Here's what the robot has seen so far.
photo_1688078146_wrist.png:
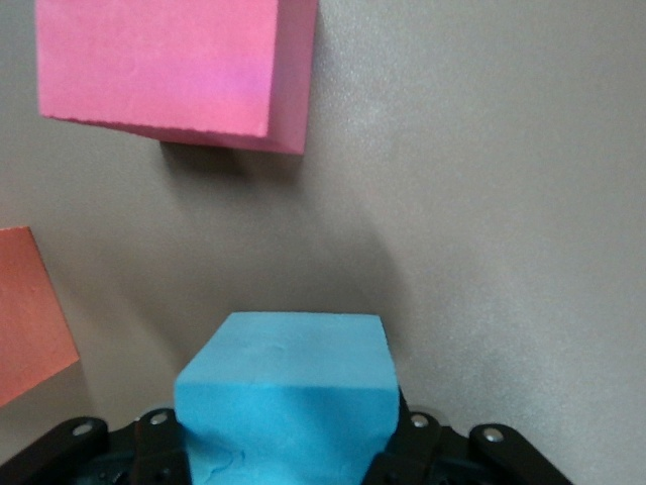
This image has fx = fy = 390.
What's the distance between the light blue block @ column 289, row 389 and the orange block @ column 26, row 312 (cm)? 12.1 centimetres.
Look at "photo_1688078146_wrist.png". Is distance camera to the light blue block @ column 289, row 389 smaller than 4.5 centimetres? No.
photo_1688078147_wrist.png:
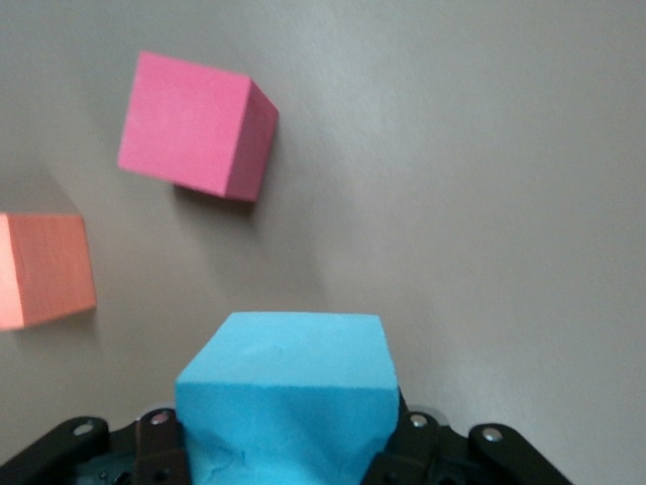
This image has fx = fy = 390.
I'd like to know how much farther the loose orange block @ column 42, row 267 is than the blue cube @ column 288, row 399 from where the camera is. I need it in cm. 12.3 centimetres.
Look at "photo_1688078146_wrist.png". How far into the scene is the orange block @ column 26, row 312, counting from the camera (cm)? 15.4 centimetres.
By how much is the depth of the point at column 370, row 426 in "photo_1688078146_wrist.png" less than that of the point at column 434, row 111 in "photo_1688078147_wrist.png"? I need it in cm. 13.6 centimetres.
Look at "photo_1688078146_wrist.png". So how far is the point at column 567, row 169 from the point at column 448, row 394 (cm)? 10.0 centimetres.
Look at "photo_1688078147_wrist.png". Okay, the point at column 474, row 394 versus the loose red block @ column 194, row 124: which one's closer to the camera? The loose red block @ column 194, row 124.
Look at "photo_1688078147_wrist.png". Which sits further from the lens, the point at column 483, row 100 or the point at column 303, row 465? The point at column 483, row 100.
